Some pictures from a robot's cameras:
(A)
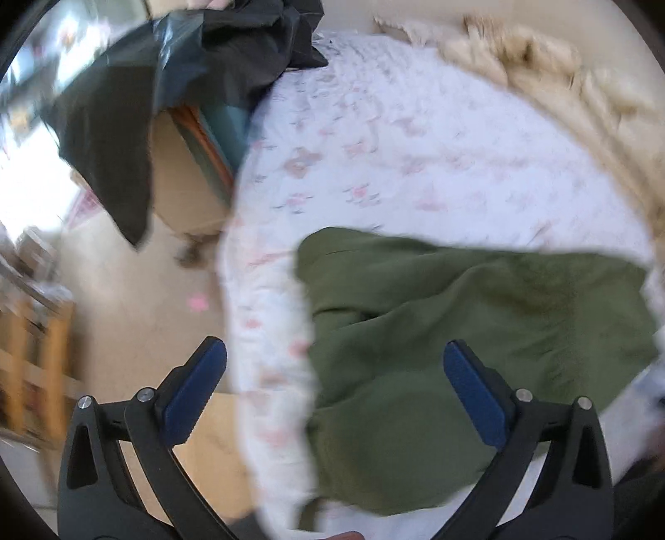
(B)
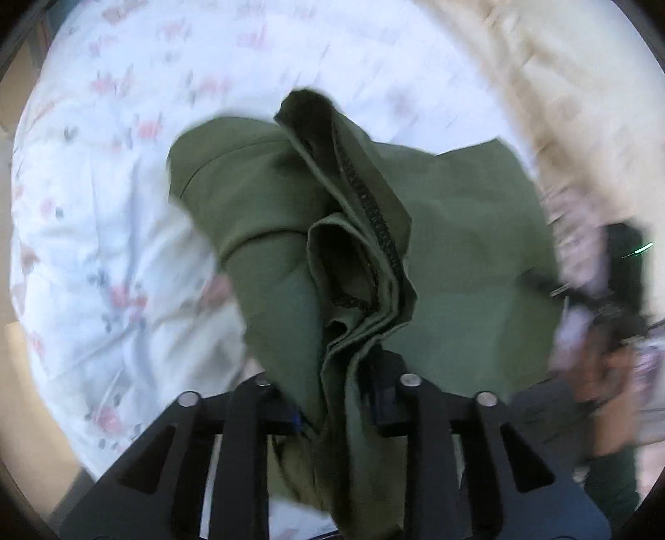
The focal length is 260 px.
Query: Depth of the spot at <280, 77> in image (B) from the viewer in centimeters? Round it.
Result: About 20 centimetres
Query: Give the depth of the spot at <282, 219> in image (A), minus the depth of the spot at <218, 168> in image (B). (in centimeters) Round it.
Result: 23 centimetres
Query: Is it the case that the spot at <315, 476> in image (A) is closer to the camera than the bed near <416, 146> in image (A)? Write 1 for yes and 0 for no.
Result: 1
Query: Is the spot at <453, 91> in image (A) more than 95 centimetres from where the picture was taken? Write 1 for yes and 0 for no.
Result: 0
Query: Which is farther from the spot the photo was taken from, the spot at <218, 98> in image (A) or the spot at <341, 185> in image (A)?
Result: The spot at <341, 185> in image (A)
